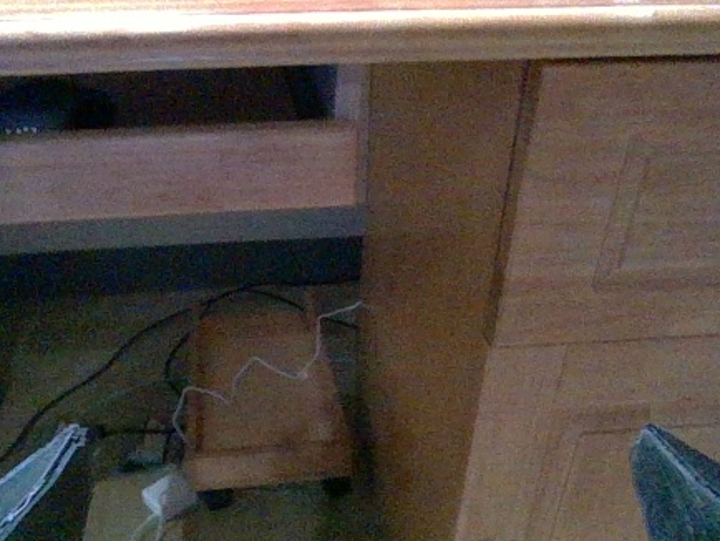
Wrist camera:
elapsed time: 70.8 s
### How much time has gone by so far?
70.8 seconds

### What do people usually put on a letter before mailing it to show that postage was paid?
A postage stamp

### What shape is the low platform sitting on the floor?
Roughly rectangular

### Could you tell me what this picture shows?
It shows the space under a wooden desk, with a shelf or tray beneath the top, a low wheeled stand on the floor, black and white cables, and a panelled cabinet on the right.

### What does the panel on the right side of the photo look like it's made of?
It looks like light brown wood, or something with a wood-grain finish.

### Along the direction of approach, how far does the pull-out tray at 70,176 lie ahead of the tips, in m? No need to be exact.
The pull-out tray at 70,176 is 0.27 metres ahead.

